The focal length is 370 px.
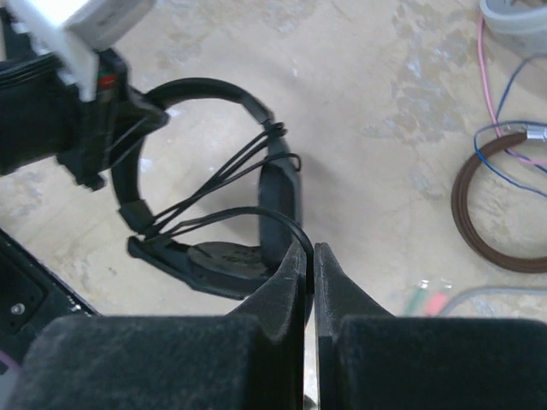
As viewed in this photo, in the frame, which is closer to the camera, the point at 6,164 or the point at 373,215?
the point at 6,164

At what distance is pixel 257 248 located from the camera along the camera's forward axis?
329mm

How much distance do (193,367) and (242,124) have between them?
436 mm

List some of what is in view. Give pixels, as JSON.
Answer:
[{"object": "cable", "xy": [273, 216]}]

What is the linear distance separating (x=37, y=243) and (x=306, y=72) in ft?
1.314

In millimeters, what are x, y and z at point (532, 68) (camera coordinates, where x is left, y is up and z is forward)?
(-290, 154, 386)

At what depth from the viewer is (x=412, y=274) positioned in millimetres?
402

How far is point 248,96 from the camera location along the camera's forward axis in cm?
29.6

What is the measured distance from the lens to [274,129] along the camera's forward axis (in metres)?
0.295

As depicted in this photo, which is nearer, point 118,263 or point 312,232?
point 312,232

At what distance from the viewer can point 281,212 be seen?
28.8cm

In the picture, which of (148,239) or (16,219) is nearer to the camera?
(148,239)

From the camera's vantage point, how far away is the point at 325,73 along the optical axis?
1.429 feet

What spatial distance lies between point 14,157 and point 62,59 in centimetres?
6.2

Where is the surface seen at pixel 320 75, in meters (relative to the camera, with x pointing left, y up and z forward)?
(-0.056, 0.153, 0.437)

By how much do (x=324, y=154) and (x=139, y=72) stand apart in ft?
0.836

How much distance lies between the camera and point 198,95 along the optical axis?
0.999 ft

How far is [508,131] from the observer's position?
1.242 feet
